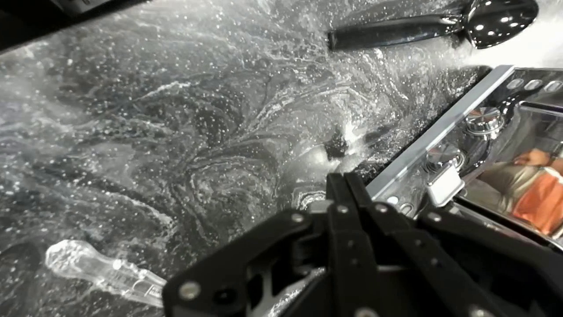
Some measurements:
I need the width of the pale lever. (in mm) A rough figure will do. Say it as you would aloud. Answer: Thirty-one millimetres
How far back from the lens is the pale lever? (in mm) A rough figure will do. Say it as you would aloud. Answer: Two hundred fifty-six millimetres
